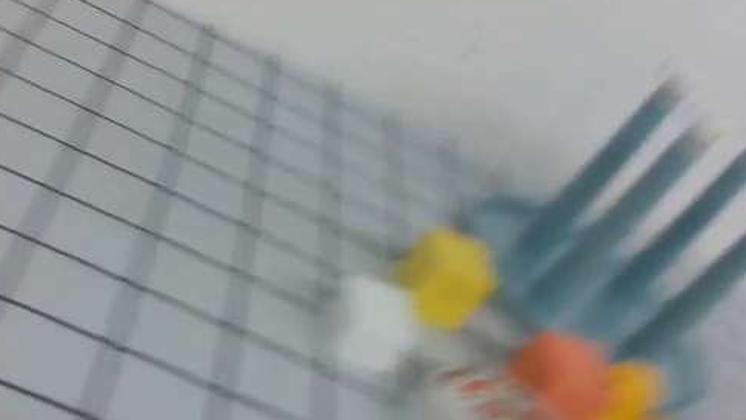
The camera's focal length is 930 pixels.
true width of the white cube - 4.1 centimeters
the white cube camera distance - 41.9 centimeters
